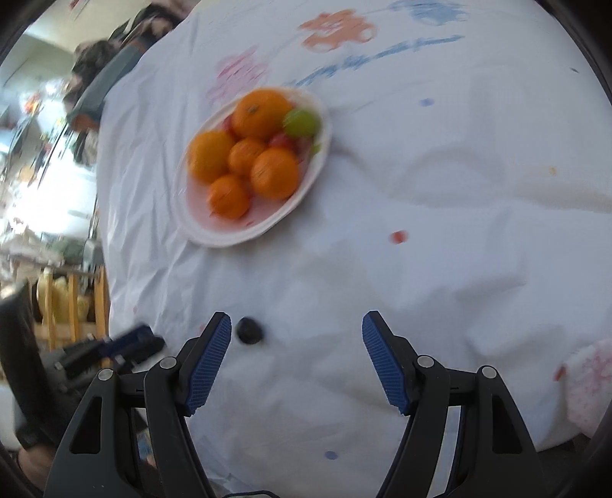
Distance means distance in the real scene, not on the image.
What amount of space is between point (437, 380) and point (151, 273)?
1.015 ft

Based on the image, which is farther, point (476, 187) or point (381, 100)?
point (381, 100)

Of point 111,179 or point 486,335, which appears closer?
point 486,335

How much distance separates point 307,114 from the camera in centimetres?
18.2

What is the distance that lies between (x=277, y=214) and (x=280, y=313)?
0.265ft

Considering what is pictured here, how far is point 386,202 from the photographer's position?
0.168 metres

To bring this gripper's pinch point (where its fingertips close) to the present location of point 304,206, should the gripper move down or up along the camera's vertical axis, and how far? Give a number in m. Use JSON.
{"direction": "up", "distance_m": 0.077}

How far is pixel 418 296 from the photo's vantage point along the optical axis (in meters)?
0.138

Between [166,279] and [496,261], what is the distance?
31.8 cm

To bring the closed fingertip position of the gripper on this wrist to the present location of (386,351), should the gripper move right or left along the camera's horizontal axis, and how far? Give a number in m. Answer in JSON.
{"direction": "right", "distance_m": 0.034}

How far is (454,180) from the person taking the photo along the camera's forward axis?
0.143 m

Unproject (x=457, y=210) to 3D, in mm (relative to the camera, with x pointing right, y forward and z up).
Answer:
(117, 140, 32)

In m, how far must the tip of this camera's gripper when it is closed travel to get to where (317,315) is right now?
0.048

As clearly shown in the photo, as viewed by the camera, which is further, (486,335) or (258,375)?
(258,375)

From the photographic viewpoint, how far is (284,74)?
9.45 inches

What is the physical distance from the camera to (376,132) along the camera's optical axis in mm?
178

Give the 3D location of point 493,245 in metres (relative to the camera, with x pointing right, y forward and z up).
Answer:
(0.135, 0.120, 0.006)

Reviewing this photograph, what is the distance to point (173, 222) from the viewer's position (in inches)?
10.41

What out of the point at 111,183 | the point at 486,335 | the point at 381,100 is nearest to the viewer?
the point at 486,335

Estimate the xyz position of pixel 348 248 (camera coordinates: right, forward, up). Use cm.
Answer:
(3.8, 17.2, 0.5)

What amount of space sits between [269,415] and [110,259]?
0.356m

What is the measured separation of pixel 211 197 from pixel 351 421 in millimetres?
225

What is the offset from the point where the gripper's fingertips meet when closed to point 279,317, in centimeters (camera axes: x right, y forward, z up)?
(-1.5, 5.9, -1.5)

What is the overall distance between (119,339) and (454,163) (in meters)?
0.321

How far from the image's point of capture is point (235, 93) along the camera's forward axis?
10.81 inches

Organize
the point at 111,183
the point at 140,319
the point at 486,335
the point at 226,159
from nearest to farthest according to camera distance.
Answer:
1. the point at 486,335
2. the point at 226,159
3. the point at 140,319
4. the point at 111,183

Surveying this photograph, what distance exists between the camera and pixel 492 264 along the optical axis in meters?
0.117
